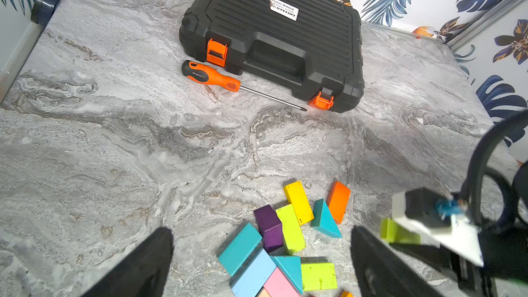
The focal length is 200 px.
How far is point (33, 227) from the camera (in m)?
0.251
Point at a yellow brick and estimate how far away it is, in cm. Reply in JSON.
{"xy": [296, 197], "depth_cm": 33.9}
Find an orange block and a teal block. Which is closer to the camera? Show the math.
Orange block: pixel (338, 196), depth ≈ 35.7 cm
Teal block: pixel (243, 244), depth ≈ 28.9 cm
Compare the depths: 28.9 < 35.7
Closer to the camera: teal block
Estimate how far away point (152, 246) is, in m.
0.081
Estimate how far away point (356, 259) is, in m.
0.097
